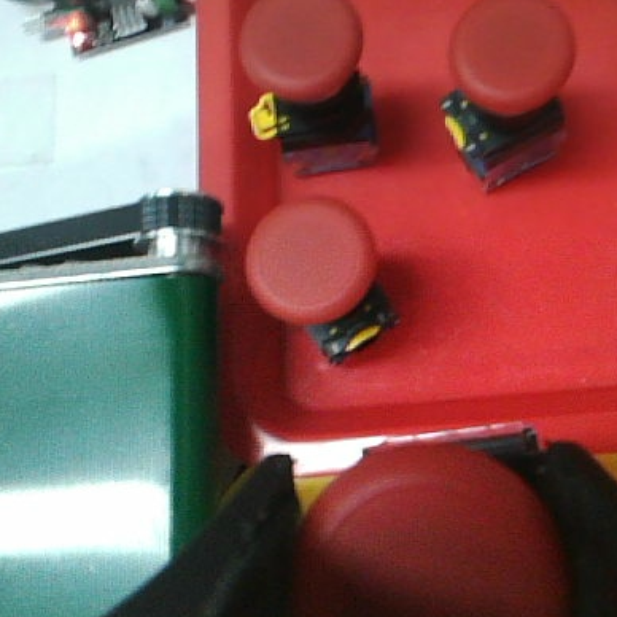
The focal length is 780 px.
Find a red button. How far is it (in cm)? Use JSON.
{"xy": [512, 40], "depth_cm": 23.9}
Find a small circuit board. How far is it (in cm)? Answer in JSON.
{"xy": [131, 3], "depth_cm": 33.4}
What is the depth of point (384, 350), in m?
0.292
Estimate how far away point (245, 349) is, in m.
0.270
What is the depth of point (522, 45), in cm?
23.8
